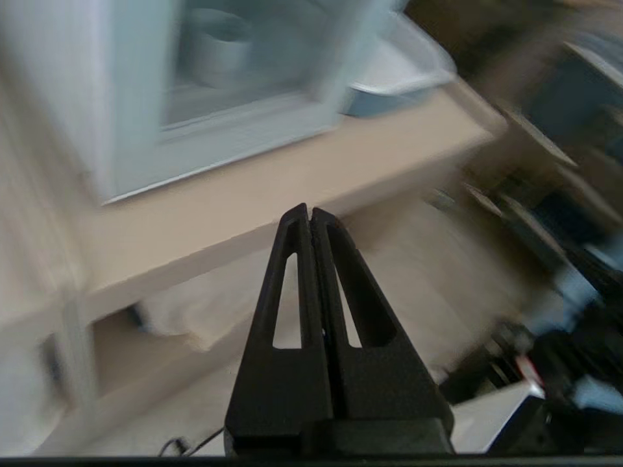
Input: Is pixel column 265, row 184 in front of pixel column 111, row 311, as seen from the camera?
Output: no
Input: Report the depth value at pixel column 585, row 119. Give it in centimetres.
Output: 177.5 centimeters
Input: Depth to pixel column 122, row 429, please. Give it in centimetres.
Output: 103.0 centimeters
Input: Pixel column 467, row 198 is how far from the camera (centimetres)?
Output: 222.0 centimeters
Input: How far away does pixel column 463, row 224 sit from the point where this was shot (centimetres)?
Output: 215.0 centimeters
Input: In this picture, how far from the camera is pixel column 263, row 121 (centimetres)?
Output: 59.0 centimeters
